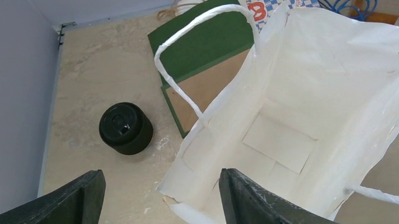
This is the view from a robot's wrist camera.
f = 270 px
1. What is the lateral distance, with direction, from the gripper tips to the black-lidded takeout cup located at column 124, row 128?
84 mm left
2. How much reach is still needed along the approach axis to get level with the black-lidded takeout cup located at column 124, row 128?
about 237 mm
